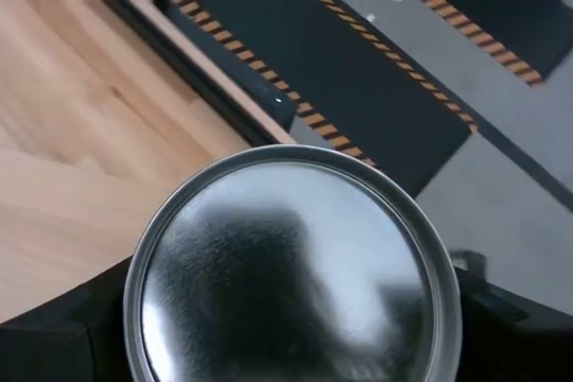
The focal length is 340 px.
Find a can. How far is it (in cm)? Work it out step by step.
Position in the image: (292, 268)
Edges: (131, 263), (451, 263)
Span in pixels = 451 - 131 = 320 px
True span ≈ 6.9 cm
Depth = focal length * true span / span in pixels = 340 * 6.9 / 320 = 7.3 cm
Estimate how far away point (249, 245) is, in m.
0.074
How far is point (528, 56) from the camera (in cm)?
150.9
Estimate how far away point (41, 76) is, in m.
0.389
